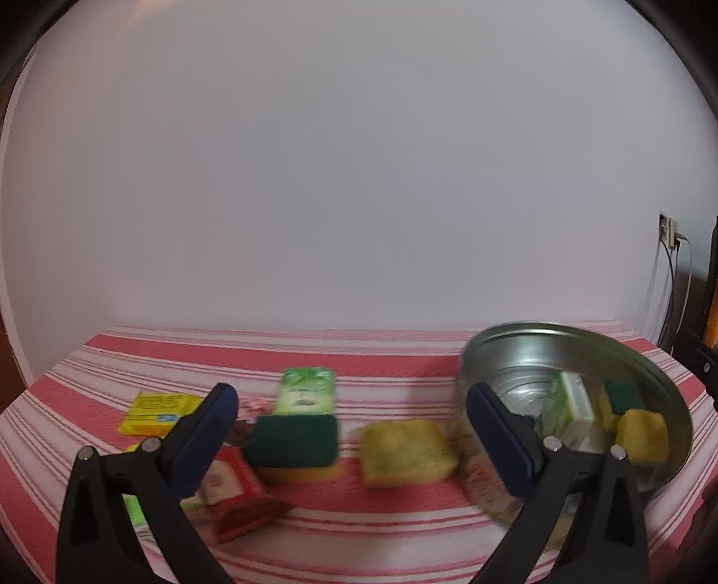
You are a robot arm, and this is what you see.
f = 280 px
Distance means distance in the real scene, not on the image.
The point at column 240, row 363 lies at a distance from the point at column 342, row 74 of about 416 millimeters.
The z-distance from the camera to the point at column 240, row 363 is 342 millimeters.
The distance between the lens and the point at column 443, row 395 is 281 millimeters.
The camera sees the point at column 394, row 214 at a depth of 365 millimeters.
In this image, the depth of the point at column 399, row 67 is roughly 270 millimeters.
